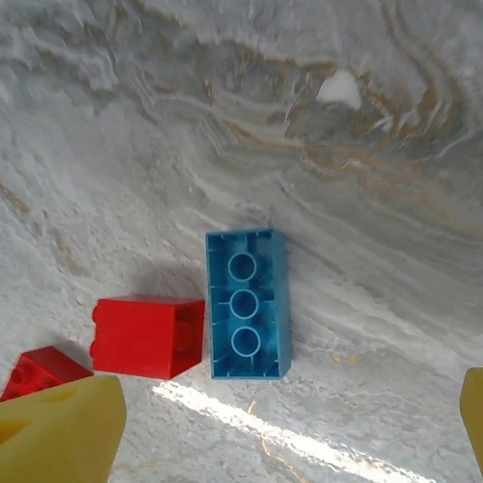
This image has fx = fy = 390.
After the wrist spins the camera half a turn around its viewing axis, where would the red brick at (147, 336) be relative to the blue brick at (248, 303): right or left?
right

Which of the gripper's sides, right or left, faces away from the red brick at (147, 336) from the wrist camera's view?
right

